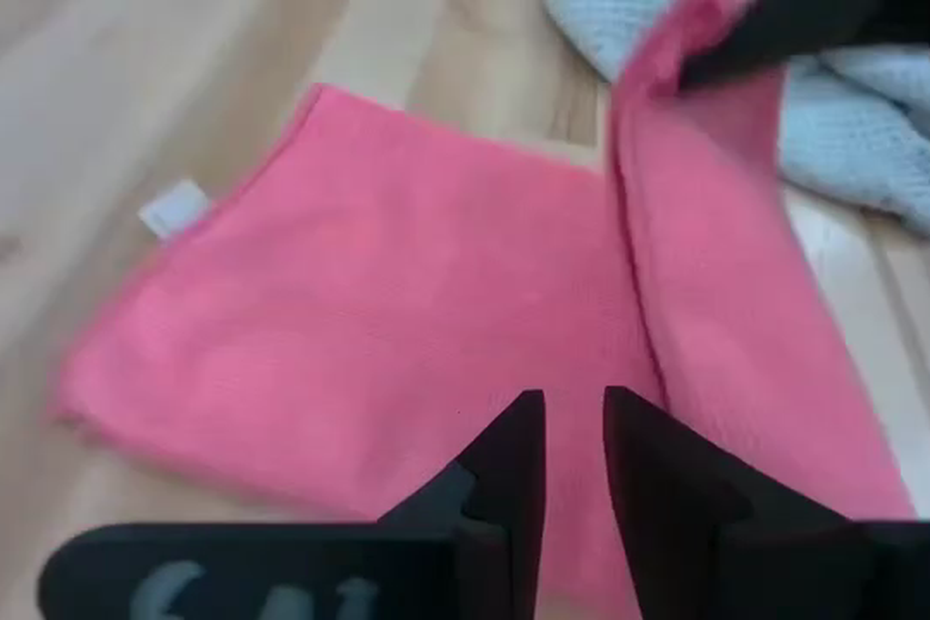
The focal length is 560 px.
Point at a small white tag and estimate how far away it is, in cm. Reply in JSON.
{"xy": [179, 205], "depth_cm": 19.4}
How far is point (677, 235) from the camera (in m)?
0.142
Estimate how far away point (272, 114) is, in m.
0.229
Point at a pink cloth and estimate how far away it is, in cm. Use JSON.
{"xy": [424, 274], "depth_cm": 18.8}
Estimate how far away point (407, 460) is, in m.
0.153
